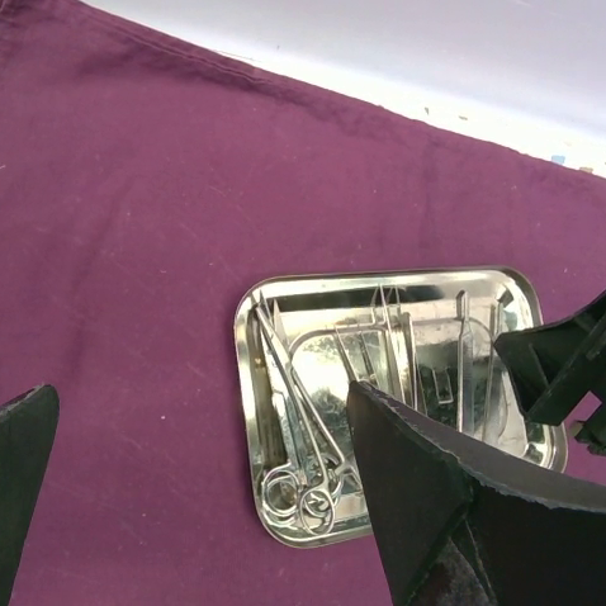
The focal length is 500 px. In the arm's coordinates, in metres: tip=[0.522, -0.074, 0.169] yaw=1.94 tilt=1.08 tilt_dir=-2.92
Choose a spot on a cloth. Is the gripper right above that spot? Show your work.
Cloth: pixel (141, 176)
Going straight down, the gripper lands at: (143, 404)
Offset right in the image: about -0.008 m
Offset up in the image: about 0.143 m
Image right, in the arm's axes = (cos(yaw), sin(yaw)) = (cos(1.94), sin(1.94)) = (-0.361, 0.933)
Image up, in the arm's axes = (-sin(yaw), cos(yaw)) = (-0.933, -0.361)
Move = offset right * image right + offset up * image up = -0.008 * (-0.361, 0.933) + 0.143 * (-0.933, -0.361) = (-0.131, -0.059) m
Target = tip + move = (0.522, -0.074) + (-0.131, -0.059) = (0.391, -0.133) m
Length of the move = sqrt((-0.131)^2 + (-0.059)^2) = 0.144 m
Lined up (within 0.02 m)? 0.144 >= 0.02, so no
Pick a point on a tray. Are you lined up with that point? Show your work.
Tray: pixel (415, 332)
Going straight down, the gripper lands at: (143, 404)
Offset right in the image: about 0.189 m
Offset up in the image: about 0.051 m
Image right, in the arm's axes = (cos(yaw), sin(yaw)) = (cos(1.94), sin(1.94)) = (-0.361, 0.933)
Image up, in the arm's axes = (-sin(yaw), cos(yaw)) = (-0.933, -0.361)
Move = offset right * image right + offset up * image up = 0.189 * (-0.361, 0.933) + 0.051 * (-0.933, -0.361) = (-0.116, 0.158) m
Target = tip + move = (0.522, -0.074) + (-0.116, 0.158) = (0.406, 0.084) m
Length of the move = sqrt((-0.116)^2 + 0.158^2) = 0.196 m
Lined up (within 0.02 m)? 0.196 >= 0.02, so no
